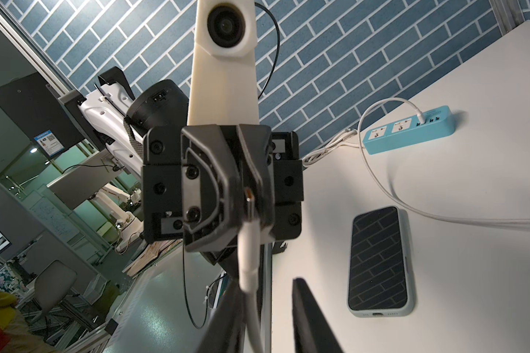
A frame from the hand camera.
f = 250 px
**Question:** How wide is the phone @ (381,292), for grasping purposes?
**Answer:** 7.1 centimetres

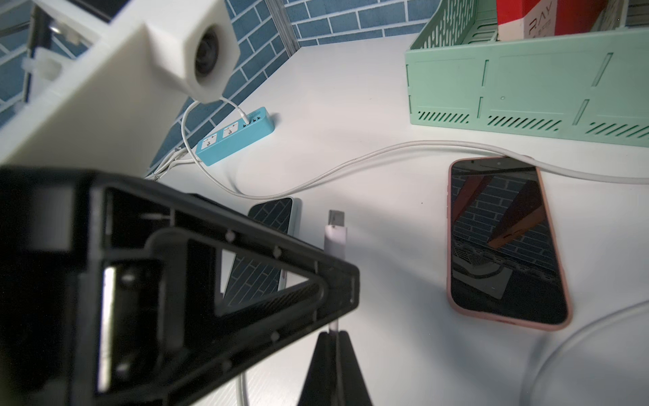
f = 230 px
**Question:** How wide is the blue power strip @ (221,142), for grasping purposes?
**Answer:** 5.2 centimetres

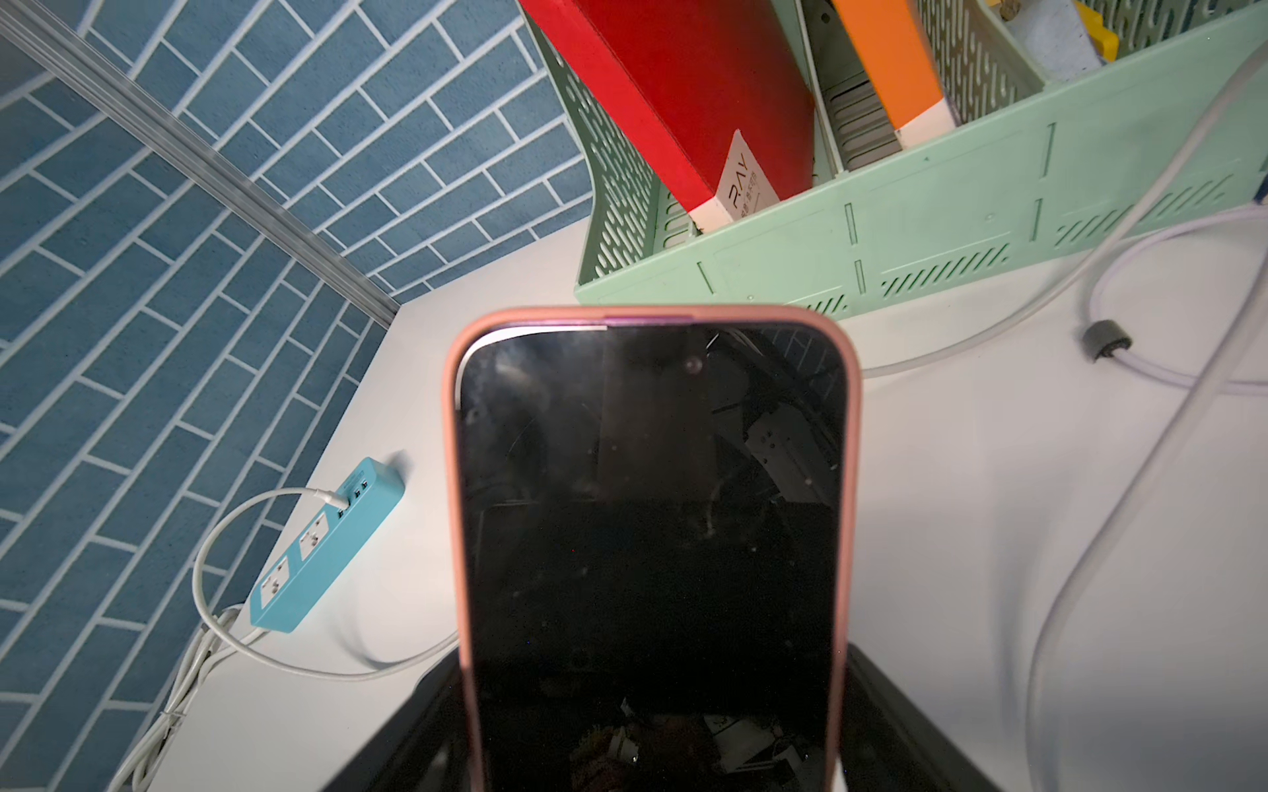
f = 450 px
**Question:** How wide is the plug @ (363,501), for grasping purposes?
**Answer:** 5.2 centimetres

